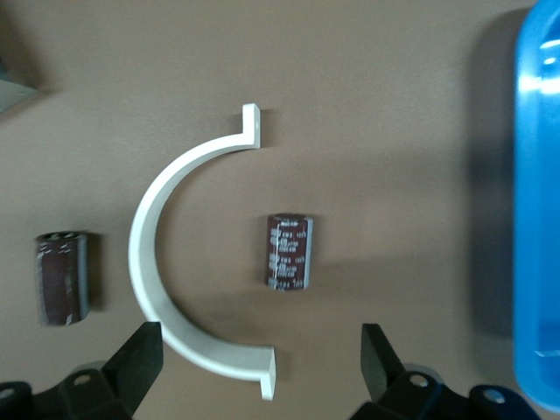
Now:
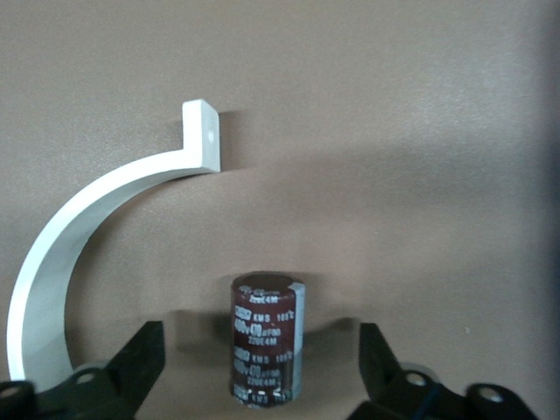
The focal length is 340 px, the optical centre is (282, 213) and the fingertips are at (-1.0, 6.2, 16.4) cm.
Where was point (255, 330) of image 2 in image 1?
[283, 242]
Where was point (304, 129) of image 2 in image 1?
[314, 121]
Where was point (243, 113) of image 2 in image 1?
[276, 110]
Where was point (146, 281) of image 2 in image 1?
[209, 219]
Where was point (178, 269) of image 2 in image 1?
[230, 211]
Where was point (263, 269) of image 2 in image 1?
[286, 212]
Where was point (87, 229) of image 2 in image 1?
[174, 184]
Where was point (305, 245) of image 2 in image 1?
[313, 196]
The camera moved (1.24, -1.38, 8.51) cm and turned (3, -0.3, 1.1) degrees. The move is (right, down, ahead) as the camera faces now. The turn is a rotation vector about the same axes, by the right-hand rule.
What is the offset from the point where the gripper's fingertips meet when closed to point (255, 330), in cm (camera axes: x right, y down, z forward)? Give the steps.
In image 1: (283, 242)
Lens distortion: small
Without the rotation = (283, 242) rotated by (-3, 0.3, -1.1) degrees = (286, 260)
Shift in y = 260 − 330 = -70 px
Pixels from centre = 260 − 213 = 47 px
Depth = (focal length × move down − pixels from centre × move ahead) ÷ shift = (340 × (-1.38) − 47 × 8.51) ÷ (-70) = (-469.2 − 399.97) ÷ (-70) = -869.17 ÷ (-70) = 12.4 cm
Right of the camera = (x − centre x) × depth ÷ focal length = (255 − 282) × 12.4 ÷ 340 = -1.0 cm
Down from the camera = (y − centre y) × depth ÷ focal length = (330 − 213) × 12.4 ÷ 340 = 4.3 cm
From the fingertips = (right, down, depth) − fingertips = (-1.0, 4.3, 12.4) − (-1.0, 6.2, 16.4) = (0.0, -1.9, -4.0) cm
Between the fingers? no
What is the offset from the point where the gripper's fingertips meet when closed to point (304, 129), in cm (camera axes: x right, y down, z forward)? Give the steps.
In image 1: (314, 121)
Lens distortion: small
Without the rotation = (314, 121) rotated by (-3, 0.3, -1.1) degrees = (314, 139)
Shift in x = 314 − 304 = 10 px
Pixels from centre = 314 − 282 = 32 px
Depth = (focal length × move right − pixels from centre × move ahead) ÷ shift = (340 × 1.24 − 32 × 8.51) ÷ 10 = (421.6 − 272.32) ÷ 10 = 149.28 ÷ 10 = 14.9 cm
Right of the camera = (x − centre x) × depth ÷ focal length = (304 − 282) × 14.9 ÷ 340 = 1.0 cm
Down from the camera = (y − centre y) × depth ÷ focal length = (129 − 213) × 14.9 ÷ 340 = -3.7 cm
From the fingertips = (right, down, depth) − fingertips = (1.0, -3.7, 14.9) − (-1.0, 6.2, 16.4) = (2.0, -9.9, -1.5) cm
Between the fingers? no
